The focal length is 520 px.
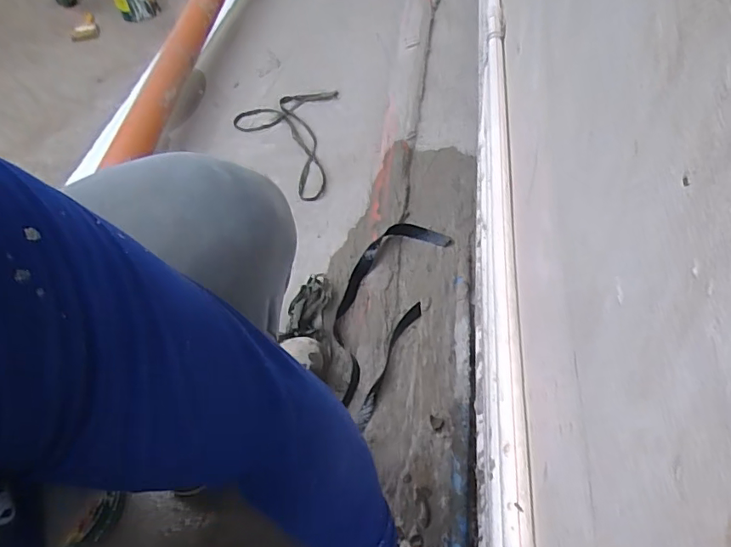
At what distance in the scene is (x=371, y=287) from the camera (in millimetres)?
944

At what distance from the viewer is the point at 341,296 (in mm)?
970

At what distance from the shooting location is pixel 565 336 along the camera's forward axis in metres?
0.37

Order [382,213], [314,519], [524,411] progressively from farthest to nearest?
[382,213]
[524,411]
[314,519]

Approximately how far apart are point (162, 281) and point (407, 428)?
59.2cm

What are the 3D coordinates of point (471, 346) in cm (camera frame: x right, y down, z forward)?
(16.5, 11.5, 80.6)

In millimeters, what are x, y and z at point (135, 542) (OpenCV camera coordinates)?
(-317, 370, 710)

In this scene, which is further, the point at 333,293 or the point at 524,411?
the point at 333,293

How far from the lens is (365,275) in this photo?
960 mm

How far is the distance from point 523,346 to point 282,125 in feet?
3.11

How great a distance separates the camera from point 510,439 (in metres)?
0.49

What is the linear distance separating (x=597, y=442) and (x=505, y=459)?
202 millimetres

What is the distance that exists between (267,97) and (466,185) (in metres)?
0.65

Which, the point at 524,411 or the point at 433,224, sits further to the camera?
the point at 433,224

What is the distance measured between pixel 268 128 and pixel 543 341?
997mm

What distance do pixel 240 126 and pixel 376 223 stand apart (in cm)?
48.5

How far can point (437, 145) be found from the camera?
3.923 feet

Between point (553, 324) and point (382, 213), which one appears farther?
point (382, 213)

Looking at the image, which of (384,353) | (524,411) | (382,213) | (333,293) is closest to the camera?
(524,411)

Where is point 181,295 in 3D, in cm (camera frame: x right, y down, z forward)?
(-10.0, 1.2, 28.1)

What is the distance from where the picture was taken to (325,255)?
1.02 metres

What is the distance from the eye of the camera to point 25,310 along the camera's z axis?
0.19 meters

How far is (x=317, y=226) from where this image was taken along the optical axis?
1.07m
